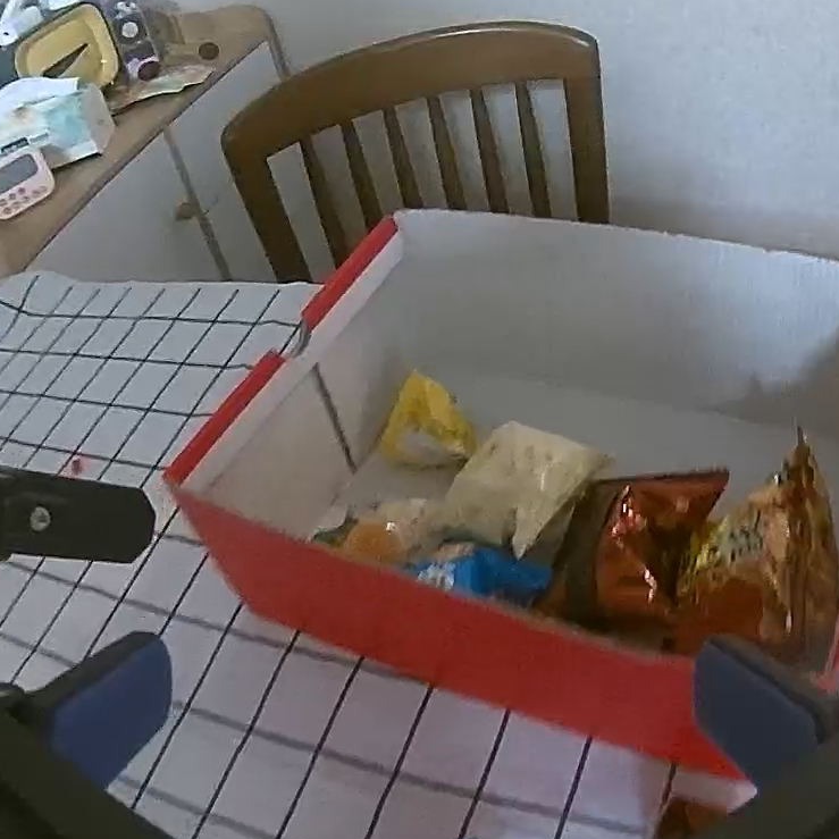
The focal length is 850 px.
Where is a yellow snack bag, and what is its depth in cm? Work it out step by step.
Pixel: (426, 433)
Edge pixels: (418, 465), (448, 393)
Span in pixels = sqrt((448 - 418)^2 + (465 - 393)^2) = 78 px
Physical span: about 4.2 cm
Depth = focal length * physical span / span in pixels = 850 * 4.2 / 78 = 45.8 cm
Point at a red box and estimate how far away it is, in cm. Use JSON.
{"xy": [665, 351], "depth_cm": 43.5}
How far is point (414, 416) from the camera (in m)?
0.440
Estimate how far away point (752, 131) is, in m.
1.035
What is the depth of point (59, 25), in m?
0.919
